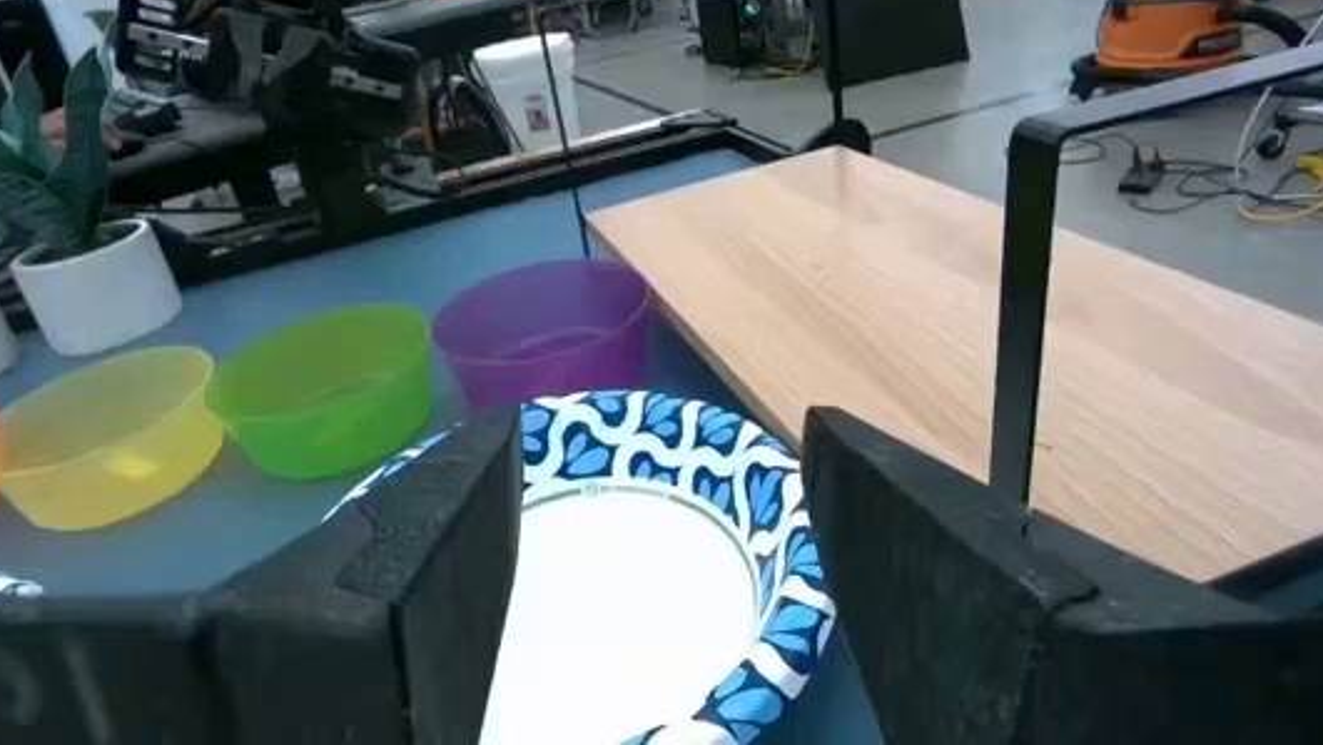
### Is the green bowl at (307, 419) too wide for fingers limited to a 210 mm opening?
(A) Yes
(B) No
B

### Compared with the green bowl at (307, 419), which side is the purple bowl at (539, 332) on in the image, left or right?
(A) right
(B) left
A

